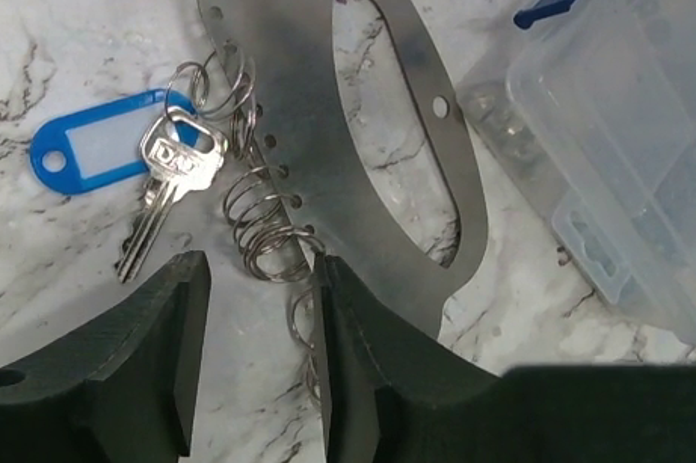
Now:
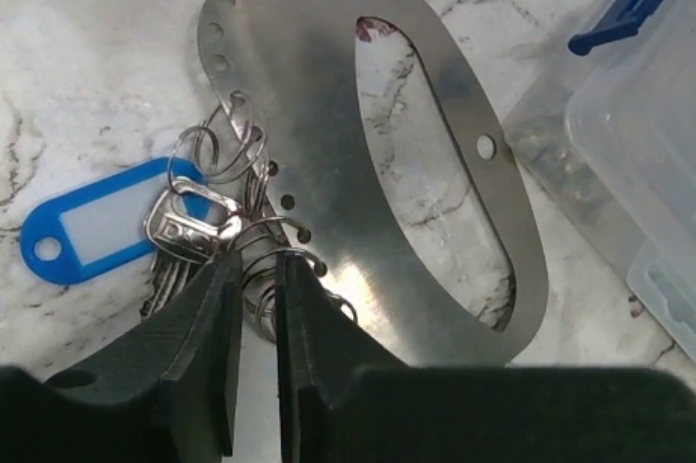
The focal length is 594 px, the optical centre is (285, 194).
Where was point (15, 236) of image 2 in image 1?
[25, 148]
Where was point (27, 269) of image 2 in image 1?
[35, 177]
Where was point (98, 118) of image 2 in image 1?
[104, 50]
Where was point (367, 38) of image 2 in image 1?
[343, 0]
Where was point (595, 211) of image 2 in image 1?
[531, 169]
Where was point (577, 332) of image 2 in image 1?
[511, 275]
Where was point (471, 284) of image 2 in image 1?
[422, 224]
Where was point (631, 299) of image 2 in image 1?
[559, 249]
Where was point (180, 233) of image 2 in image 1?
[171, 156]
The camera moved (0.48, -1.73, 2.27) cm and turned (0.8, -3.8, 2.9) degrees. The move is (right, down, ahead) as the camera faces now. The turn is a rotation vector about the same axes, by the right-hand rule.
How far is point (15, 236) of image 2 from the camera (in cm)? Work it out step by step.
Match in image 1: (25, 148)
Lens distortion: small
Without the rotation = (25, 148) rotated by (-0.8, 3.8, -2.9) degrees = (69, 169)
Disparity in y = 169 - 236 = -67 px
Pixels from centre = 169 - 194 = -25 px
Depth = (focal length × move down - pixels from centre × move ahead) / disparity = (594 × (-1.73) - (-25) × 2.27) / (-67) = (-1027.62 - (-56.75)) / (-67) = -970.87 / (-67) = 14.5 cm
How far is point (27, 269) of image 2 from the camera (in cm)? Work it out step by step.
Match in image 1: (35, 177)
Lens distortion: small
Without the rotation = (35, 177) rotated by (-0.8, 3.8, -2.9) degrees = (80, 197)
Disparity in y = 197 - 269 = -72 px
Pixels from centre = 197 - 194 = 3 px
Depth = (focal length × move down - pixels from centre × move ahead) / disparity = (594 × (-1.73) - 3 × 2.27) / (-72) = (-1027.62 - 6.81) / (-72) = -1034.43 / (-72) = 14.4 cm
